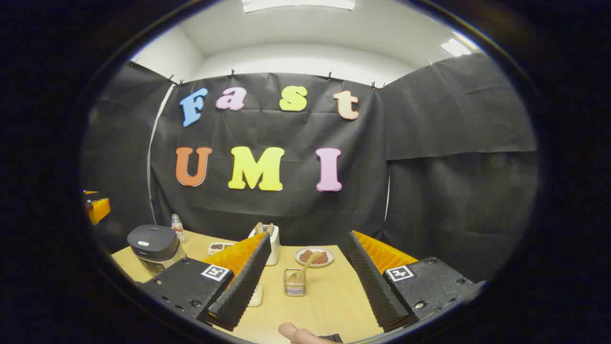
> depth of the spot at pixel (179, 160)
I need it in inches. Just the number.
32
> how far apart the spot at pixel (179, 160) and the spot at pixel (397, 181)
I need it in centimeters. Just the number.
152
